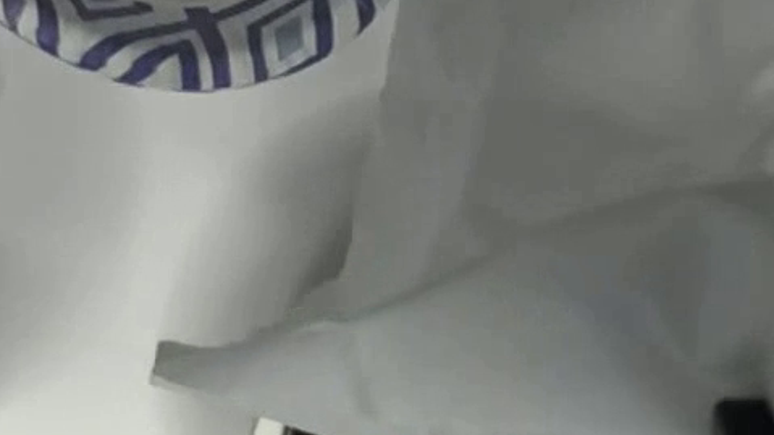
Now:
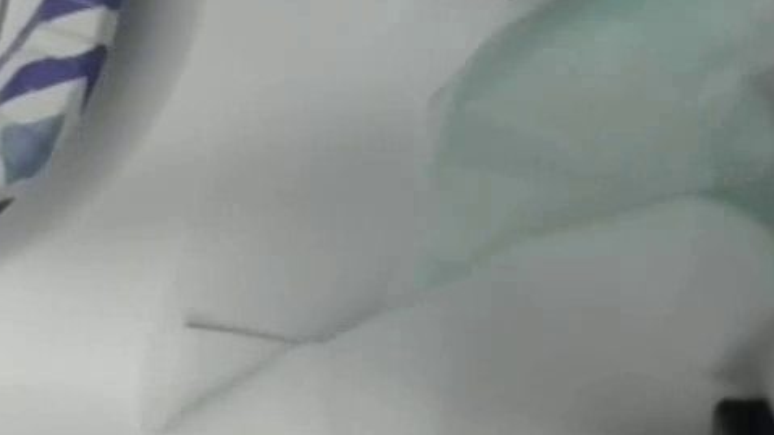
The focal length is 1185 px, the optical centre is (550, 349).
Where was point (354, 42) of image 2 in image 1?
out of view
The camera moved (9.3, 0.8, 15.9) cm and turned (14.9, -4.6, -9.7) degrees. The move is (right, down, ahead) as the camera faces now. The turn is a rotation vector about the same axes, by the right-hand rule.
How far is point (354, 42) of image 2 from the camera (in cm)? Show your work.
Match in image 1: out of view, so can't triangulate
Depth ≈ 26.1 cm
